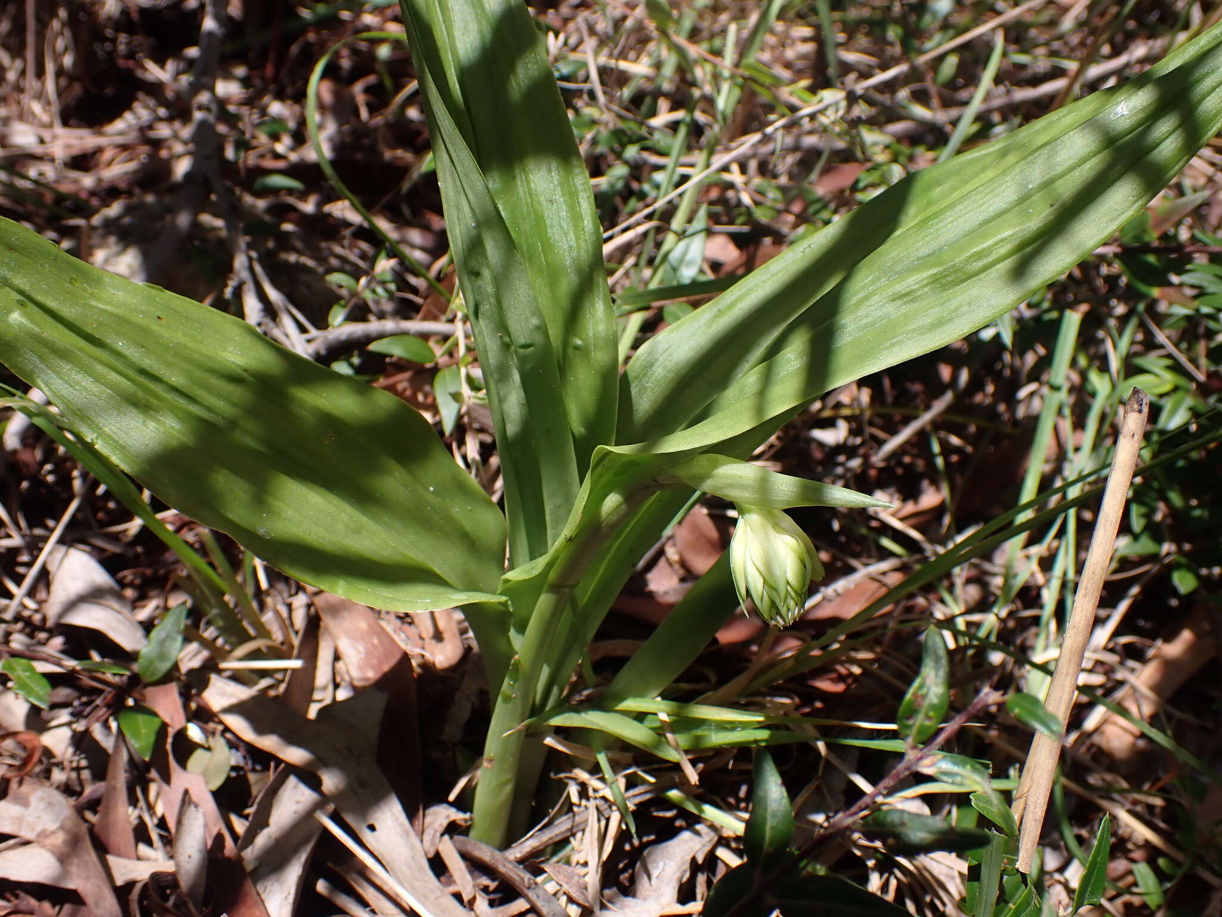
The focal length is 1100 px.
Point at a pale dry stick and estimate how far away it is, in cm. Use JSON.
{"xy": [1079, 631], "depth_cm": 33.5}
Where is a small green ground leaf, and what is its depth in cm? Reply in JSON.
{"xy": [619, 730], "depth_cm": 35.4}
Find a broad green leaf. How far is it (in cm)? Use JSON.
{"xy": [508, 347], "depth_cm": 33.0}
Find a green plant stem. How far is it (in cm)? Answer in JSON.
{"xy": [534, 670], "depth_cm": 35.6}
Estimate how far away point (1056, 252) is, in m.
0.286
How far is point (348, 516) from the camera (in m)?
0.324
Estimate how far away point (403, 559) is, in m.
0.332
